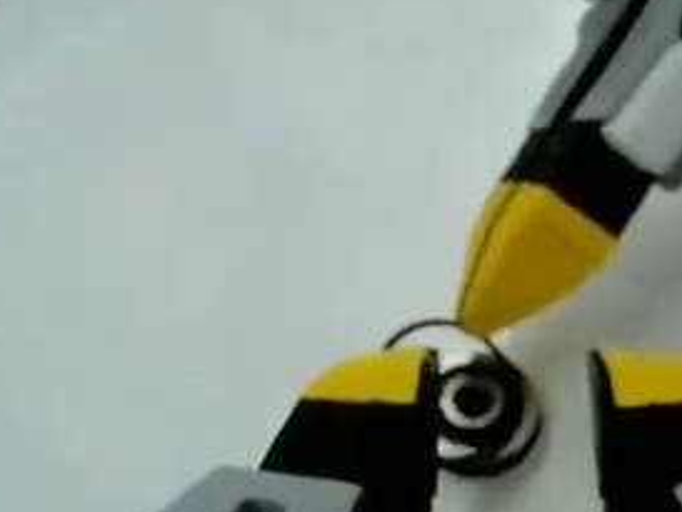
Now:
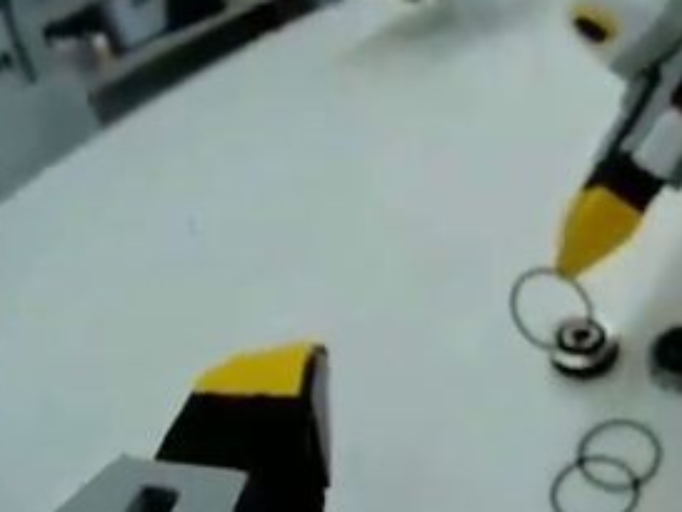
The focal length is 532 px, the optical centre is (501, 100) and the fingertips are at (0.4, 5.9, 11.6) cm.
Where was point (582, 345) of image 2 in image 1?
[479, 419]
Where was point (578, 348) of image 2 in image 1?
[471, 425]
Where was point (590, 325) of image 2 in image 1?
[493, 382]
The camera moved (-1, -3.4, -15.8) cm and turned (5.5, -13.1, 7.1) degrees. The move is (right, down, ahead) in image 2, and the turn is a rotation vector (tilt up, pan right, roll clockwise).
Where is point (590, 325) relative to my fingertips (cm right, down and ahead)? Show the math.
Same point in image 1: (493, 382)
Lens distortion: large, but it mostly cancels out here
With the camera's turn undone = (493, 382) rotated by (-5.5, 13.1, -7.1) degrees = (662, 452)
Disparity in y = 452 - 325 = 127 px
Pixels from centre = 452 - 100 = 352 px
Depth = (focal length * move down - pixels from centre * move ahead) / disparity = (532 * (-3.4) - 352 * (-15.8)) / 127 = (-1808.8 - (-5561.6)) / 127 = 3752.8 / 127 = 29.5 cm
Right of the camera ≈ 5.4 cm
Down from the camera ≈ 13.5 cm
Offset = (right, down, depth) - fingertips = (5.4, 13.5, 29.5) - (0.4, 5.9, 11.6) = (5.0, 7.6, 17.9) cm
If I closed now, would that point be between the fingertips? no
